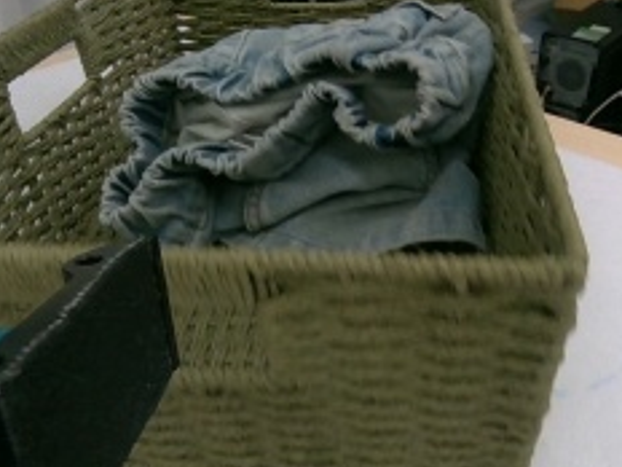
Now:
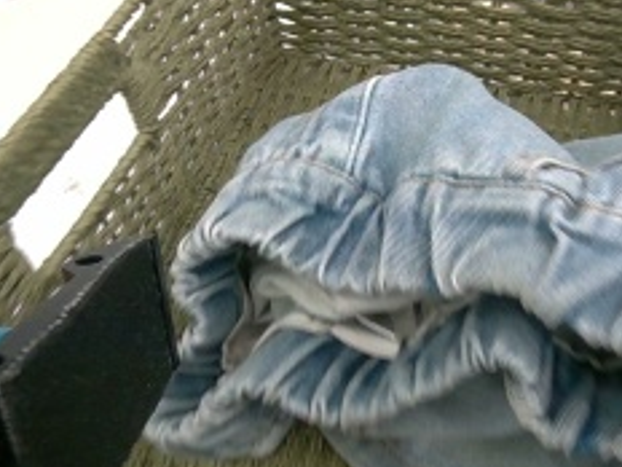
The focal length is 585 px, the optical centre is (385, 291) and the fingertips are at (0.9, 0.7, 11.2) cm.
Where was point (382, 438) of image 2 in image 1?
[272, 224]
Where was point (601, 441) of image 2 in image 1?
[390, 127]
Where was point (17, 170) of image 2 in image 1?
[14, 52]
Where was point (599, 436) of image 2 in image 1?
[388, 126]
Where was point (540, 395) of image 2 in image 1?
[353, 111]
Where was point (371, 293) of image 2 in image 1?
[251, 97]
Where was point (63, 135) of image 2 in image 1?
[41, 46]
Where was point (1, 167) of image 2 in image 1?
[3, 45]
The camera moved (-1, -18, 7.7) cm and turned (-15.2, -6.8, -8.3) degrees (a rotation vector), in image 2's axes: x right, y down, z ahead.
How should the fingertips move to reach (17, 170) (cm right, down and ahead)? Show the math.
Match in image 1: (14, 52)
Lens distortion: small
Without the rotation = (14, 52) rotated by (15.2, 6.8, 8.3) degrees = (105, -186)
Disparity in y = -186 - 170 = -356 px
Pixels from centre = -186 - 291 = -477 px
Depth = (focal length * move down - pixels from centre * move ahead) / disparity = (585 * (-18) - (-477) * 7.7) / (-356) = (-10530 - (-3672.9)) / (-356) = -6857.1 / (-356) = 19.3 cm
Right of the camera = (x - centre x) * depth / focal length = (17 - 385) * 19.3 / 585 = -12.1 cm
Down from the camera = (y - centre y) * depth / focal length = (170 - 291) * 19.3 / 585 = -4.0 cm
From the fingertips = (right, down, depth) - fingertips = (-12.1, -4.0, 19.3) - (0.9, 0.7, 11.2) = (-13.0, -4.7, 8.1) cm
If I closed now, would that point be between the fingertips? no
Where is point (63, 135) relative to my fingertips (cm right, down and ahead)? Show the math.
Match in image 1: (41, 46)
Lens distortion: small
Without the rotation = (41, 46) rotated by (15.2, 6.8, 8.3) degrees = (133, -192)
Disparity in y = -192 - 135 = -327 px
Pixels from centre = -192 - 291 = -483 px
Depth = (focal length * move down - pixels from centre * move ahead) / disparity = (585 * (-18) - (-483) * 7.7) / (-327) = (-10530 - (-3719.1)) / (-327) = -6810.9 / (-327) = 20.8 cm
Right of the camera = (x - centre x) * depth / focal length = (63 - 385) * 20.8 / 585 = -11.4 cm
Down from the camera = (y - centre y) * depth / focal length = (135 - 291) * 20.8 / 585 = -5.5 cm
From the fingertips = (right, down, depth) - fingertips = (-11.4, -5.5, 20.8) - (0.9, 0.7, 11.2) = (-12.3, -6.2, 9.6) cm
If I closed now, would that point be between the fingertips? no
